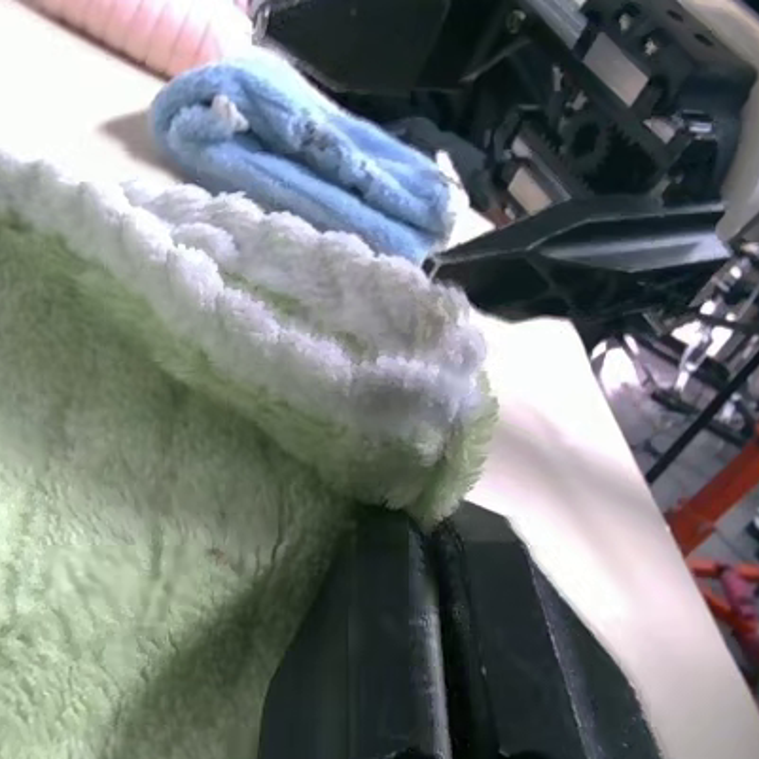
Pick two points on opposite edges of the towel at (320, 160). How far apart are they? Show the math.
Actual size ≈ 14.4 cm
Endpoints: (169, 85), (452, 226)
Apparent size = √((452 − 169)² + (226 − 85)²) = 316 px
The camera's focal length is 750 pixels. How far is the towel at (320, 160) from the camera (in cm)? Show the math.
Distance from the camera = focal length × actual size ÷ apparent size = 750 × 14.4 ÷ 316 = 34.2 cm
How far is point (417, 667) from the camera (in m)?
0.062
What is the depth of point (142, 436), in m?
0.086
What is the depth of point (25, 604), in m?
0.074
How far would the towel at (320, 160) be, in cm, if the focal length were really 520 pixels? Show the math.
Distance from the camera = focal length × actual size ÷ apparent size = 520 × 14.4 ÷ 316 = 23.7 cm
